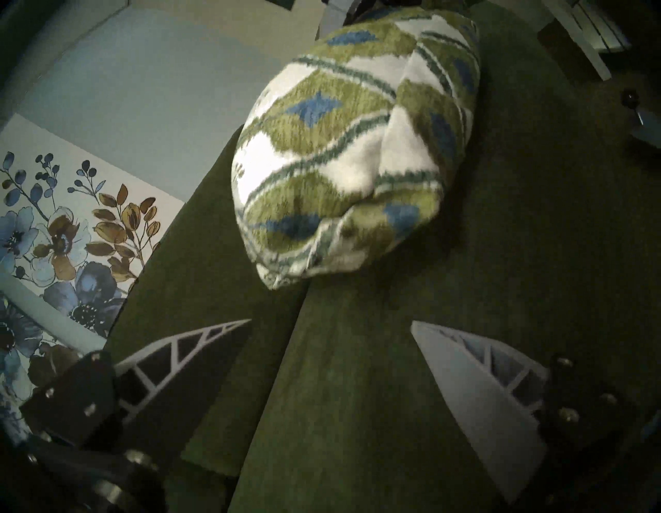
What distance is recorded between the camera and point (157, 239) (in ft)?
3.055

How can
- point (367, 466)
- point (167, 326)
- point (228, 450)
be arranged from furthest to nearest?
point (167, 326) > point (228, 450) > point (367, 466)

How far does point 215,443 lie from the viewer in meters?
0.471

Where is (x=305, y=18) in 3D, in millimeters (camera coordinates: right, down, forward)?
(-142, -1372, 1222)

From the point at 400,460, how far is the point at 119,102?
5.439 feet

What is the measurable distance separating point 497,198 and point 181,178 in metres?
1.219

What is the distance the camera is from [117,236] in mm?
865

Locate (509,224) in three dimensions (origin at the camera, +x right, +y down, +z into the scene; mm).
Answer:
(131, -24, 170)

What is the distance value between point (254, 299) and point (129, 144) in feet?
3.411

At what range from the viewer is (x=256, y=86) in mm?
1361

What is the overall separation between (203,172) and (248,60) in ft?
2.894

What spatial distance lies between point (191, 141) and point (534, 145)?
1.340m

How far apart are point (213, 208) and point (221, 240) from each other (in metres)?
0.112

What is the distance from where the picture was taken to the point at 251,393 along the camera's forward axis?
51.6 centimetres

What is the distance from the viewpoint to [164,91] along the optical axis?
1.121 m

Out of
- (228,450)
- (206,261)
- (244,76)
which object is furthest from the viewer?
(244,76)

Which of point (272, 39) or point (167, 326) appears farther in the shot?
point (272, 39)

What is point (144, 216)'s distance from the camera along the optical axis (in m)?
0.927

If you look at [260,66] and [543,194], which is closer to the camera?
[543,194]

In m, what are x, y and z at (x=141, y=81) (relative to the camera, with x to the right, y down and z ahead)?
(-0.997, -0.936, 1.078)

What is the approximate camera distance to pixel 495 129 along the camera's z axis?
0.213m

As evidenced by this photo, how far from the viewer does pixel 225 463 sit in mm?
466

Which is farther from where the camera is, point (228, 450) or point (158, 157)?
point (158, 157)
